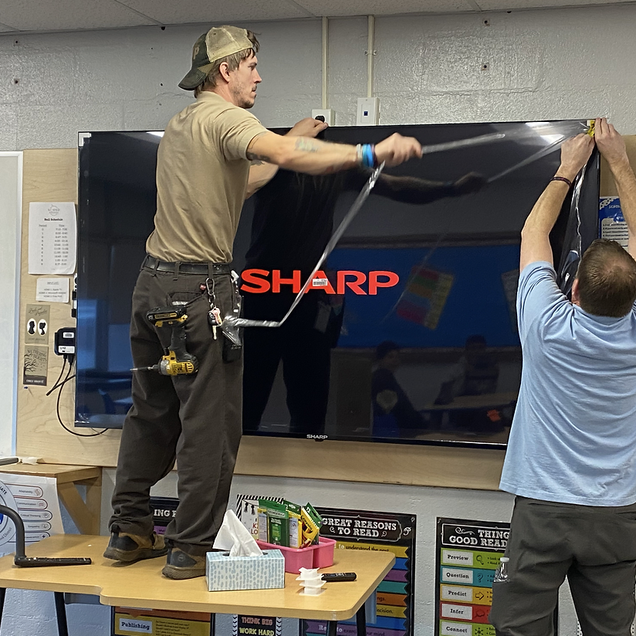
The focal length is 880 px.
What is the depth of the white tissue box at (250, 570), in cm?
234.6
